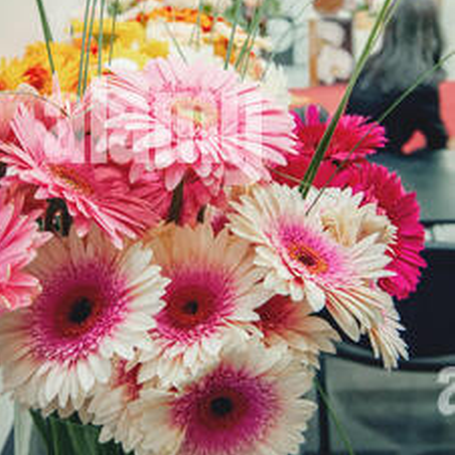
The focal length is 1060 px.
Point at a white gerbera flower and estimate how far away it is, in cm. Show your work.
Position in the image: (79, 321)
Edge pixels: (19, 399), (137, 244)
Size in pixels = sqrt((137 - 19)^2 + (399 - 244)^2) = 195 px
True size ≈ 10.9 cm
Distance = focal length * true size / size in pixels = 1060 * 10.9 / 195 = 59.3 cm
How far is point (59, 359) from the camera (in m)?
0.58
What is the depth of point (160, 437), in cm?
57.7
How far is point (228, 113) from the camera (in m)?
0.60
